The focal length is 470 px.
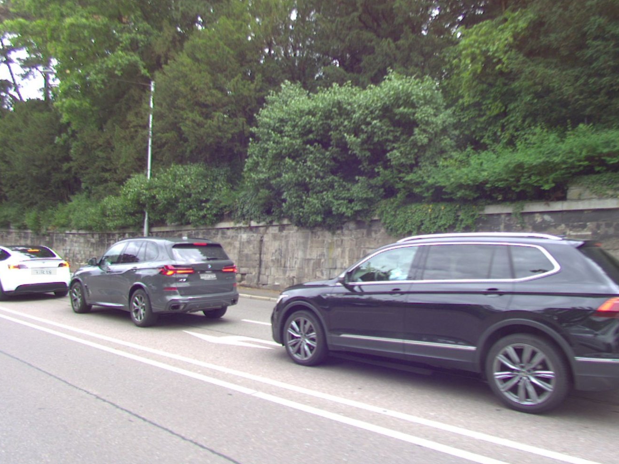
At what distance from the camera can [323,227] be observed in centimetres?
1485

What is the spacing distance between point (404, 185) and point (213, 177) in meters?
8.21

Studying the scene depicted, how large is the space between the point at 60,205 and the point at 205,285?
26.3m

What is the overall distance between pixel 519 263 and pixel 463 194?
277 inches

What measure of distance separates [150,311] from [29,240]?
102 feet

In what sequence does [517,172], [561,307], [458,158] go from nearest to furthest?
1. [561,307]
2. [517,172]
3. [458,158]

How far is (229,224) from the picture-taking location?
18112 mm

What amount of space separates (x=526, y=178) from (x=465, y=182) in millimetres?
1352

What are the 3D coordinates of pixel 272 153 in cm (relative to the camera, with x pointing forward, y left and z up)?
(1520, 118, 244)

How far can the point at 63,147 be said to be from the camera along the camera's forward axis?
99.4 ft

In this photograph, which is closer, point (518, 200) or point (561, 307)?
point (561, 307)

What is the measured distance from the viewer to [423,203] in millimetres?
13594

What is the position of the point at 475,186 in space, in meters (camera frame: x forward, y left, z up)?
(11.22, -3.96, 1.05)

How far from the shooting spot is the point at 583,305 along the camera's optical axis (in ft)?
13.2

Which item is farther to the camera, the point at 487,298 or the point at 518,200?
the point at 518,200

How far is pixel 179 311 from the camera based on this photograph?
8820 mm

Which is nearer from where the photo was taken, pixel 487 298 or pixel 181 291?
pixel 487 298

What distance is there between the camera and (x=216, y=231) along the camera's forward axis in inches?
740

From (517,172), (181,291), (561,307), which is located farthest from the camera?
(517,172)

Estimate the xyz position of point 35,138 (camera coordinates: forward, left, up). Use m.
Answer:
(30.75, 17.76, 5.88)

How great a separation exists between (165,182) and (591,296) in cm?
1753

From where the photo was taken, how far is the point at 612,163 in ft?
34.0

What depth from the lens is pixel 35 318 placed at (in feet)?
35.2
